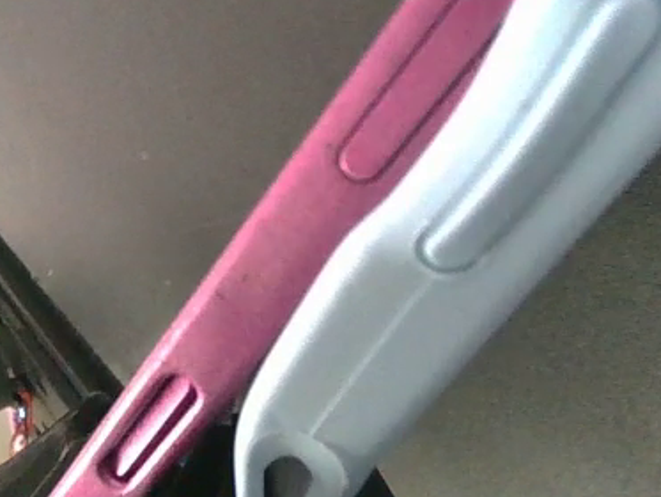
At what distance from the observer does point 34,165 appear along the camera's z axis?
0.324 meters

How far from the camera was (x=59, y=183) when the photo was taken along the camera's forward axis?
12.07 inches

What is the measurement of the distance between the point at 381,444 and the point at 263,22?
0.429 feet

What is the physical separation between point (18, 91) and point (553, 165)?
309mm

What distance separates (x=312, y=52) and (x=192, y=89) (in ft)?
0.183

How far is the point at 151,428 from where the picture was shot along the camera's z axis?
0.081 metres

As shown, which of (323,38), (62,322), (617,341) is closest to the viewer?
(617,341)

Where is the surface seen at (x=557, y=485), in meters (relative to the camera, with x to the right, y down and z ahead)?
(0.047, 0.050, 0.154)

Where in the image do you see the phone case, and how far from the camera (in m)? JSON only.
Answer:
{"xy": [530, 144], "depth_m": 0.053}

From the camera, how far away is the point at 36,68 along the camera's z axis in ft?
0.931

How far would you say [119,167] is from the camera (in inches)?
10.10

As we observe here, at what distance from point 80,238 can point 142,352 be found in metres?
0.060

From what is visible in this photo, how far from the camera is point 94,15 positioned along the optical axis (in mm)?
232

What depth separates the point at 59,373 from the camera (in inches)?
15.39

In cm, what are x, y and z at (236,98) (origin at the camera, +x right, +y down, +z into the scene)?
(-2.6, -4.1, 18.9)

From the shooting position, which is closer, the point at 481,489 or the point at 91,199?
the point at 481,489

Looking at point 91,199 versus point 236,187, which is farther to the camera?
point 91,199

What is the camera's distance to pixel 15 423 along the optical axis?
467 millimetres
